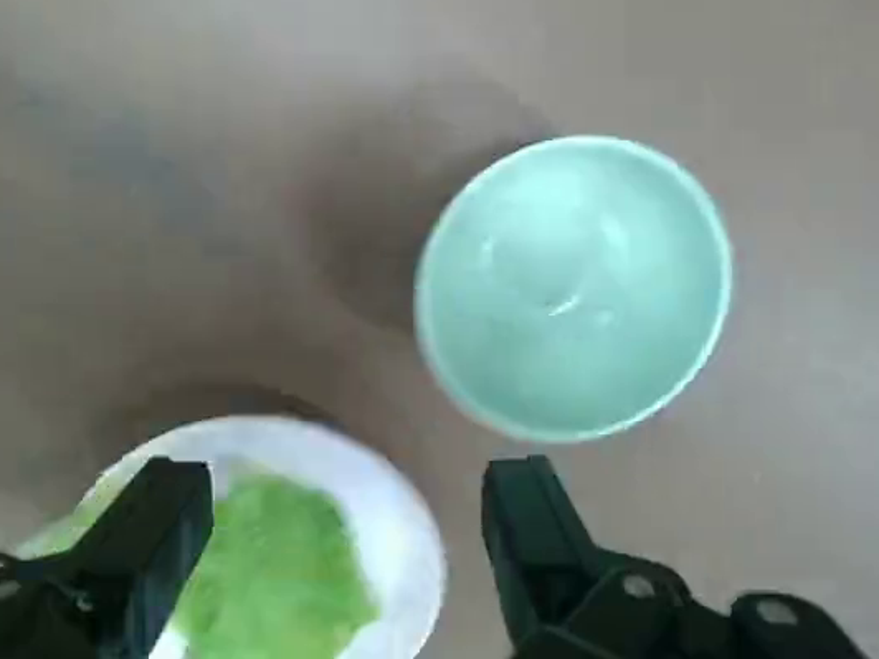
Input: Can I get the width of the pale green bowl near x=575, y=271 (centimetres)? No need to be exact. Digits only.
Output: 13
